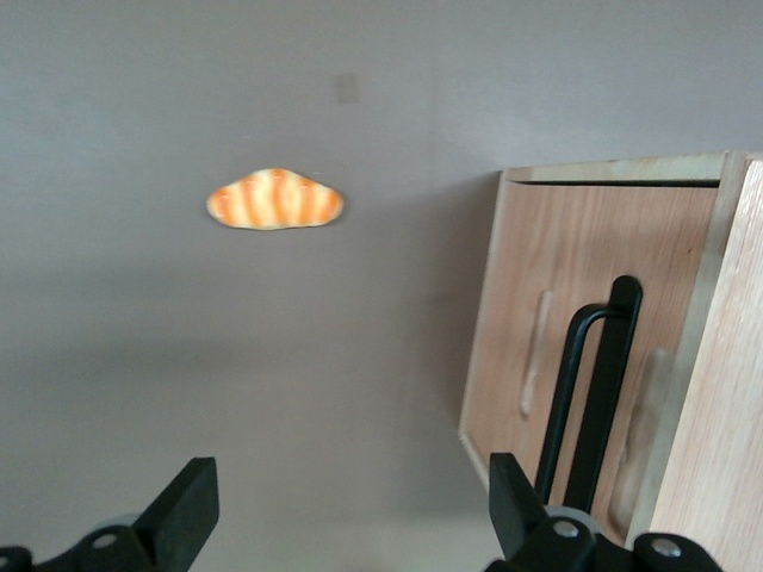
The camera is 526 mm above the work surface.
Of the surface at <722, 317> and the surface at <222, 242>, the surface at <222, 242> is lower.
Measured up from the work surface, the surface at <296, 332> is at 0 mm.
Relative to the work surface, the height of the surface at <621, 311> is 265 mm.
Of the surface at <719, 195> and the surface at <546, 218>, the surface at <719, 195> is higher.
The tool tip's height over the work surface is 380 mm.
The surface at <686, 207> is 292 mm above the work surface.
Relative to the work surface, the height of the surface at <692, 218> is 298 mm.
